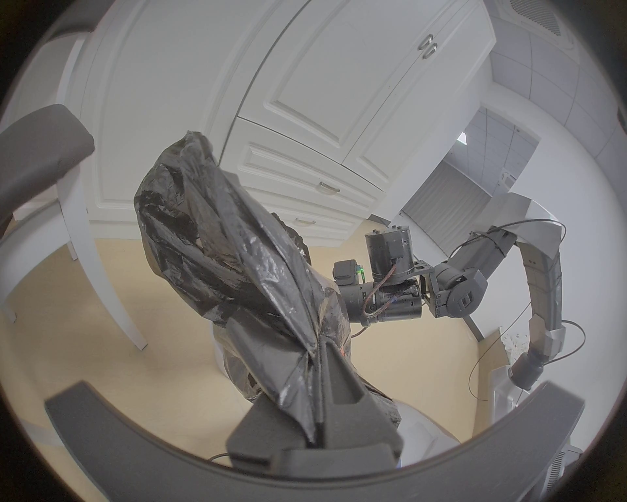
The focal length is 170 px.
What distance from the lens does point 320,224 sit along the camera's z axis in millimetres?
815

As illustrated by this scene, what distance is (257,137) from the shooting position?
1.263 ft

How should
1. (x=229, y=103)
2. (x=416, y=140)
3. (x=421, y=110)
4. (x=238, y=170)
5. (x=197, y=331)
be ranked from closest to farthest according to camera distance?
(x=229, y=103)
(x=197, y=331)
(x=238, y=170)
(x=421, y=110)
(x=416, y=140)

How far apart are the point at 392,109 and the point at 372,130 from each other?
119 mm

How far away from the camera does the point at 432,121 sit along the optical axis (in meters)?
0.58

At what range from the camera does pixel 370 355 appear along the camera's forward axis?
1.944ft

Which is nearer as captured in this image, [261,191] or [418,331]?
[261,191]

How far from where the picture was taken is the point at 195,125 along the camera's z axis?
288mm

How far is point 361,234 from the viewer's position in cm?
154.6

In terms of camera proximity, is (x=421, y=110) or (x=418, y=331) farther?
(x=418, y=331)

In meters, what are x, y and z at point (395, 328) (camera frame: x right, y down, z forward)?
(0.435, 0.407, 0.793)

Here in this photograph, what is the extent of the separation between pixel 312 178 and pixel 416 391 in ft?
3.24

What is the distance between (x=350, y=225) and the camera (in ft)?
3.09

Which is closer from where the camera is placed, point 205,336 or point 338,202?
point 205,336

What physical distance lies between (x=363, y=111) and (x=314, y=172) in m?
0.27

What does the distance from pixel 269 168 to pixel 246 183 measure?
84 mm

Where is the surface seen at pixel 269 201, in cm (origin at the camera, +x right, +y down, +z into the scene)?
(-15.2, -17.8, 57.4)

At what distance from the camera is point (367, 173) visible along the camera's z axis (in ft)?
2.24

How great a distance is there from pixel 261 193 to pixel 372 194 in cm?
55.0

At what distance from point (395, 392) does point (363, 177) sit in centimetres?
90.2

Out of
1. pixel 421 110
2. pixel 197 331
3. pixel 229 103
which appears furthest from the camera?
pixel 421 110

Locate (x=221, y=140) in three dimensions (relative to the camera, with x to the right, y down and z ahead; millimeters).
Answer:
(-232, -283, 351)

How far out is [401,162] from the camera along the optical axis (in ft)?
2.38
